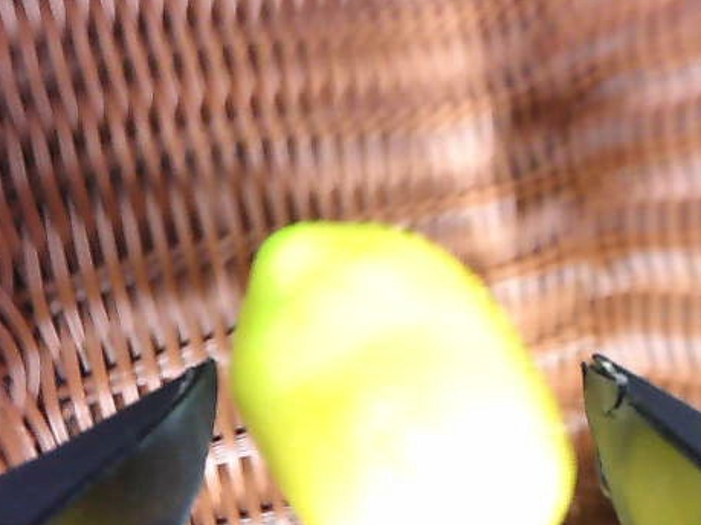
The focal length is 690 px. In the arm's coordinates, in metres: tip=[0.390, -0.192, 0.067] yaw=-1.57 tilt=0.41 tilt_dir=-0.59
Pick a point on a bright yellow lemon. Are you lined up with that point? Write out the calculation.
Bright yellow lemon: pixel (400, 408)
Spot straight below the gripper: (403, 380)
Offset right in the picture ≈ -0.003 m
Offset up in the picture ≈ -0.002 m
Picture right, in the arm's axes = (cos(yaw), sin(yaw)) = (cos(-1.57), sin(-1.57)) = (0.001, -1.000)
Picture up, in the arm's axes = (-sin(yaw), cos(yaw)) = (1.000, 0.001)
Move = offset right * picture right + offset up * picture up = -0.003 * (0.001, -1.000) + (-0.002) * (1.000, 0.001) = (-0.002, 0.003) m
Target = tip + move = (0.390, -0.192) + (-0.002, 0.003) = (0.388, -0.189) m
Distance to move = sqrt((-0.002)^2 + 0.003^2) = 0.004 m
Lined up (within 0.02 m)? 0.004 < 0.02, so yes
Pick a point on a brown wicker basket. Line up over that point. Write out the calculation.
Brown wicker basket: pixel (545, 119)
Spot straight below the gripper: (403, 380)
Offset right in the picture ≈ 0.049 m
Offset up in the picture ≈ 0.057 m
Picture right, in the arm's axes = (cos(yaw), sin(yaw)) = (cos(-1.57), sin(-1.57)) = (0.001, -1.000)
Picture up, in the arm's axes = (-sin(yaw), cos(yaw)) = (1.000, 0.001)
Move = offset right * picture right + offset up * picture up = 0.049 * (0.001, -1.000) + 0.057 * (1.000, 0.001) = (0.057, -0.049) m
Target = tip + move = (0.390, -0.192) + (0.057, -0.049) = (0.447, -0.241) m
Distance to move = sqrt(0.057^2 + (-0.049)^2) = 0.075 m
Lined up before the move (within 0.02 m)? 0.075 >= 0.02, so no
